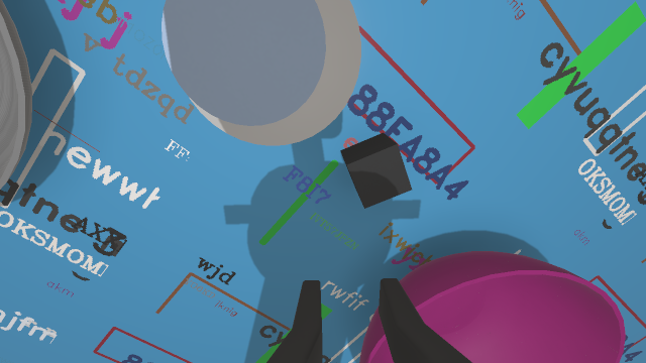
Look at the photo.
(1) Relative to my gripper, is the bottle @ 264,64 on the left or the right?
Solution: left
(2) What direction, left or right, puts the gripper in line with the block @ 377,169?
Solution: right
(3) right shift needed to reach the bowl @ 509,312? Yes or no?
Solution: yes
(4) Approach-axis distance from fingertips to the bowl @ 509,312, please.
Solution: 13.1 cm
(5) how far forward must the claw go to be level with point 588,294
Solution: 8.2 cm
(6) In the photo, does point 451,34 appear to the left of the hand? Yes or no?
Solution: no
